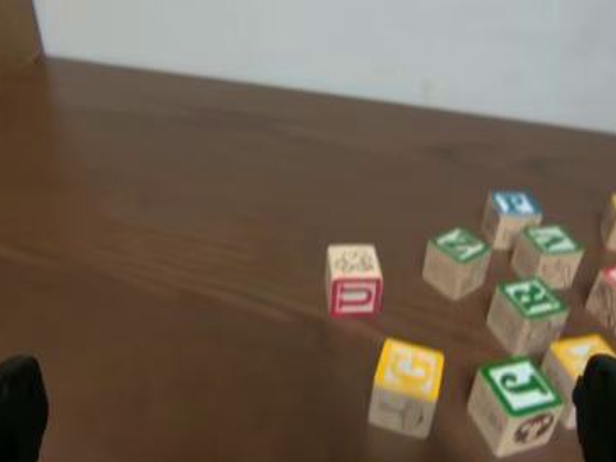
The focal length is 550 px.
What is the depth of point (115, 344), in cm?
30.8
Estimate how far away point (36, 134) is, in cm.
51.9
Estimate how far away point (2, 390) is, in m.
0.084
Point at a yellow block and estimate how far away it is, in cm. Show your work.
Location: (410, 363)
Opposite edges: (380, 361), (441, 377)
Apparent size = √((441 − 380)² + (377 − 361)²) = 63 px
Actual size ≈ 2.9 cm
Depth = focal length × actual size / apparent size = 550 × 2.9 / 63 = 25.3 cm
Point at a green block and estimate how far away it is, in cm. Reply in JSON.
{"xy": [462, 246], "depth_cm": 34.5}
